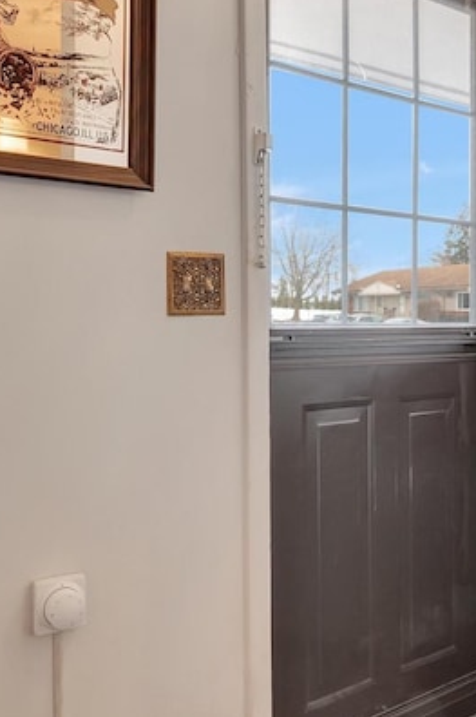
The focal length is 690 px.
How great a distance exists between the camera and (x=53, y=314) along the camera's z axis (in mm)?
1158

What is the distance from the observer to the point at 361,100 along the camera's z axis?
5.44ft

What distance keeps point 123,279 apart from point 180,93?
1.18 ft

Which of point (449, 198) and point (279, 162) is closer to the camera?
point (279, 162)

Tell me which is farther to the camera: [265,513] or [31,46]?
[265,513]

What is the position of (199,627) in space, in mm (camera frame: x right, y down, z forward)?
(-67, 494, 1342)

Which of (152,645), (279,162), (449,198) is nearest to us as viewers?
(152,645)

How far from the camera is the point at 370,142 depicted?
1680 millimetres

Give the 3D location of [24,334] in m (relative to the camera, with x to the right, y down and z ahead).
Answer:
(-0.34, -0.05, 1.14)

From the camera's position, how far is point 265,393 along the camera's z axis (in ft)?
4.52

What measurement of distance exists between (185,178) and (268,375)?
1.43 ft

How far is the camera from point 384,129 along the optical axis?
5.59ft

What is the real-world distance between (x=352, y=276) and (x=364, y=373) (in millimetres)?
243

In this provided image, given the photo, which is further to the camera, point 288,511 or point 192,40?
point 288,511

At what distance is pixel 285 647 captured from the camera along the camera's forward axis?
163 cm

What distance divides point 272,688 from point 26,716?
0.59 m

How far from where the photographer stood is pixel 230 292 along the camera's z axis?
1.32 meters

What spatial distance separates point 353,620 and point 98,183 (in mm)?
1206

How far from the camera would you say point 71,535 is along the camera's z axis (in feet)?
3.94

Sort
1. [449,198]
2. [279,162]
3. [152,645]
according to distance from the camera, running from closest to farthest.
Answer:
[152,645] → [279,162] → [449,198]

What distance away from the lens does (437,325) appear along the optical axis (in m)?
1.85

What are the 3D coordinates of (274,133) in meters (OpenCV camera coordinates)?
(0.09, -0.52, 1.54)

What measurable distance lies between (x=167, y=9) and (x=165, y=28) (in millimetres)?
34
